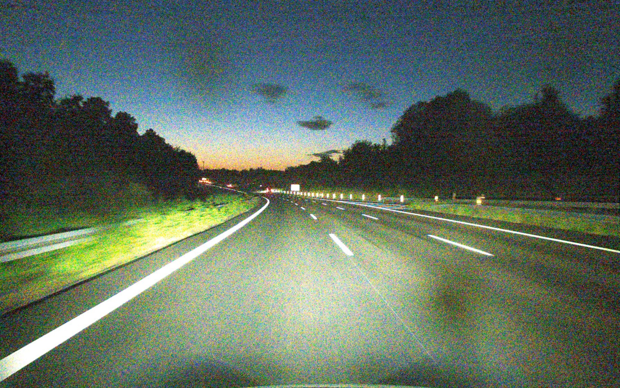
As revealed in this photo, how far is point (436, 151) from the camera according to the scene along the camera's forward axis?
72208 mm

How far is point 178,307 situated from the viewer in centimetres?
683

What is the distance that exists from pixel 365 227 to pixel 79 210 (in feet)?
43.1

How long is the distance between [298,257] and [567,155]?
145 ft

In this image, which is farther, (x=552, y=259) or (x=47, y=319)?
(x=552, y=259)

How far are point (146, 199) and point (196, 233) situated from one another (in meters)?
2.89

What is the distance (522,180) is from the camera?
53.9m

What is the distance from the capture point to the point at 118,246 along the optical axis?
11884 millimetres

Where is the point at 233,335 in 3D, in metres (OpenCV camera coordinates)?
(-0.88, 1.48, 5.62)

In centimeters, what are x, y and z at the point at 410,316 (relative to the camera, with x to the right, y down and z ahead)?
(122, 152, 665)

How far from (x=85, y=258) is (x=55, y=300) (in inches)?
126

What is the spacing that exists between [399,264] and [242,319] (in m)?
5.78

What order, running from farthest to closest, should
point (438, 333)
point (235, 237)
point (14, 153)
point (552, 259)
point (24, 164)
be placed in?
1. point (24, 164)
2. point (14, 153)
3. point (235, 237)
4. point (552, 259)
5. point (438, 333)

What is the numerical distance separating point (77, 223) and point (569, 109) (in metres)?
53.1

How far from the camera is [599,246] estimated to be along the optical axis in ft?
51.2

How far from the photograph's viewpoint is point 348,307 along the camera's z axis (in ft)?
23.1

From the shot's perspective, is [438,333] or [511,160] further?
[511,160]

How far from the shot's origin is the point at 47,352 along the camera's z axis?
4.97 metres

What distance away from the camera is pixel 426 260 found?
12240mm

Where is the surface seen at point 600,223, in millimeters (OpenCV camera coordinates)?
(11729, 1294, 21415)

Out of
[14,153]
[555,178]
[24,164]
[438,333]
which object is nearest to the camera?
[438,333]

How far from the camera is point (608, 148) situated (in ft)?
138
